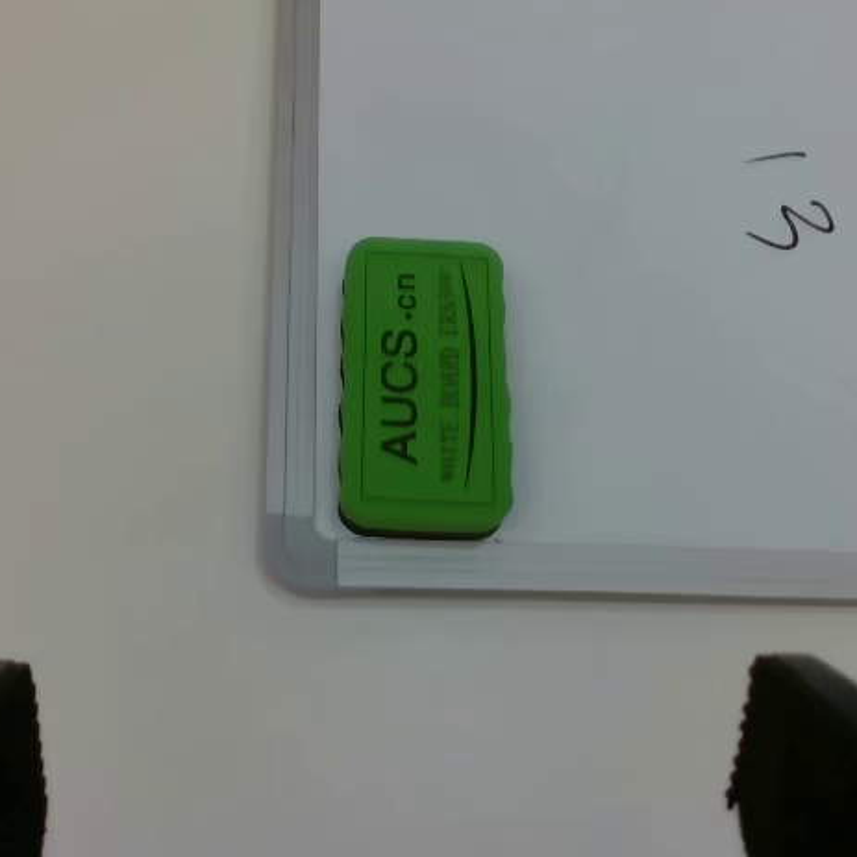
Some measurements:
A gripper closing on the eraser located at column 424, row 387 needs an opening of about 0.06 metres.
